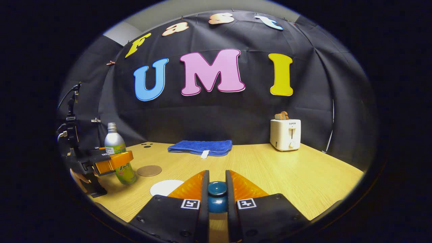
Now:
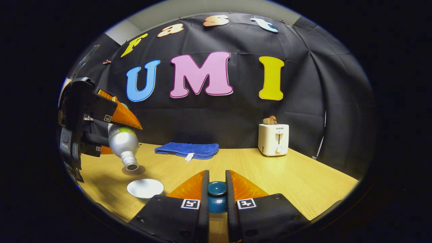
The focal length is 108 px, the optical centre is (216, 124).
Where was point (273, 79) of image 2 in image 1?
[283, 76]
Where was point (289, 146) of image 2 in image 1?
[301, 141]
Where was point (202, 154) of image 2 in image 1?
[217, 151]
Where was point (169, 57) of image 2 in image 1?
[178, 55]
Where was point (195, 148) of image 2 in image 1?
[209, 145]
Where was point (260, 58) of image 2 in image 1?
[269, 55]
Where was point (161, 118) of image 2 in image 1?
[173, 116]
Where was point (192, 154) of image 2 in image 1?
[207, 151]
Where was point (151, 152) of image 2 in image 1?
[164, 151]
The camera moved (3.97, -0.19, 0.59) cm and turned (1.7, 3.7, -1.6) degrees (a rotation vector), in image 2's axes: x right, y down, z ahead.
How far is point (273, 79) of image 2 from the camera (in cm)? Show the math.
Match in image 1: (283, 76)
Lens distortion: too large to triangulate
Depth by eye ≈ 54.5 cm
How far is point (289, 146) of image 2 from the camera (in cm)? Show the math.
Match in image 1: (301, 141)
Lens distortion: too large to triangulate
Depth by eye ≈ 58.4 cm
